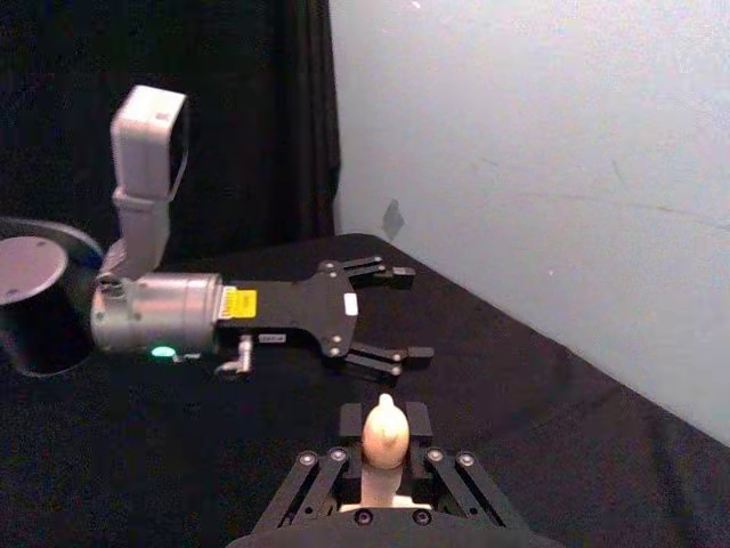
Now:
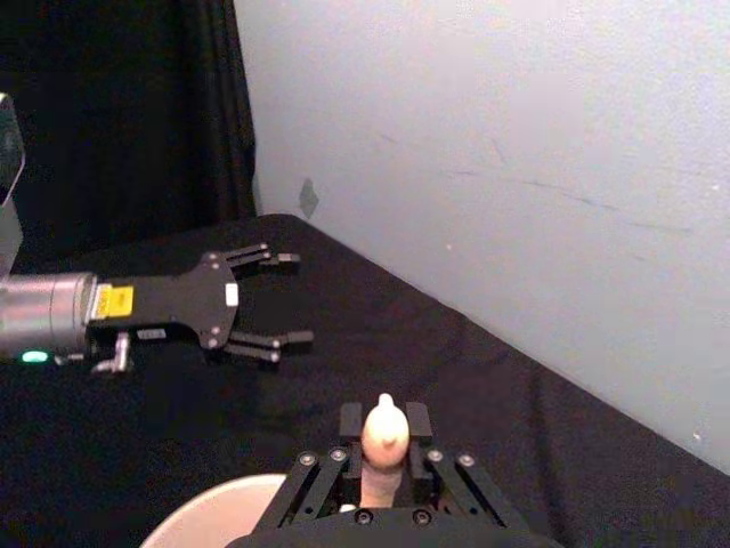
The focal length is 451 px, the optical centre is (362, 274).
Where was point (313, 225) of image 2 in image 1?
[396, 246]
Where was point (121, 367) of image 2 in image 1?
[245, 368]
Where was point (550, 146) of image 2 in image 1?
[684, 169]
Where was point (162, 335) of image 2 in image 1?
[282, 339]
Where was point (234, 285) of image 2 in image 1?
[353, 295]
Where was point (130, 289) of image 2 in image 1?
[253, 292]
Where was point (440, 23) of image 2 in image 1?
[559, 43]
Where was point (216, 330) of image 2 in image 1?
[337, 339]
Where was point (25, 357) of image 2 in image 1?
[154, 351]
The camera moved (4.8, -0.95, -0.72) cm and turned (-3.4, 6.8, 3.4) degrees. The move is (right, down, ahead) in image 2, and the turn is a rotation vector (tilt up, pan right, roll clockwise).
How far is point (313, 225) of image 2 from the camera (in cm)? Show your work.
Same point in image 1: (396, 246)
Lens distortion: small
With the camera's turn undone = (396, 246) rotated by (3.4, -6.8, -3.4) degrees = (340, 219)
Disparity in x = 340 − 313 = 27 px
Pixels from centre = 340 − 362 = -22 px
Depth = (focal length × move right − pixels from centre × move ahead) ÷ disparity = (451 × 4.8 − (-22) × (-0.72)) ÷ 27 = (2164.8 − 15.84) ÷ 27 = 2148.96 ÷ 27 = 79.6 cm
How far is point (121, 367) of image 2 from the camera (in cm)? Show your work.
Same point in image 1: (245, 368)
Lens distortion: small
With the camera's turn undone = (245, 368) rotated by (3.4, -6.8, -3.4) degrees = (193, 352)
Disparity in x = 193 − 121 = 72 px
Pixels from centre = 193 − 362 = -169 px
Depth = (focal length × move right − pixels from centre × move ahead) ÷ disparity = (451 × 4.8 − (-169) × (-0.72)) ÷ 72 = (2164.8 − 121.68) ÷ 72 = 2043.12 ÷ 72 = 28.4 cm
